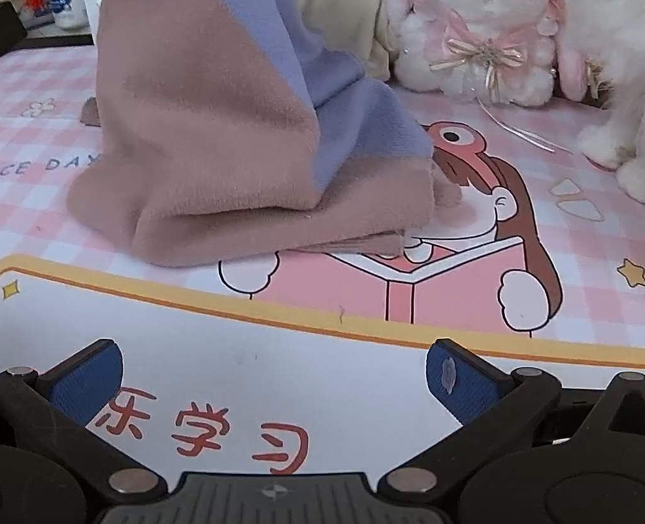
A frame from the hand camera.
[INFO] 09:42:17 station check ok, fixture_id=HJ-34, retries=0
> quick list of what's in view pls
pink and blue fabric, white plush toys, printed mat, gripper jaws
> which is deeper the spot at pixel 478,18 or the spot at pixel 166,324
the spot at pixel 478,18
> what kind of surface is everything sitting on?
cartoon-printed mat or tablecloth
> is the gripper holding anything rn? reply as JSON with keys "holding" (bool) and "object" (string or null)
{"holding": false, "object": null}
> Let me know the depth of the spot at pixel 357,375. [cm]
22.3 cm
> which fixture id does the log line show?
HJ-34
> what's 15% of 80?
15% of 80 is 12.
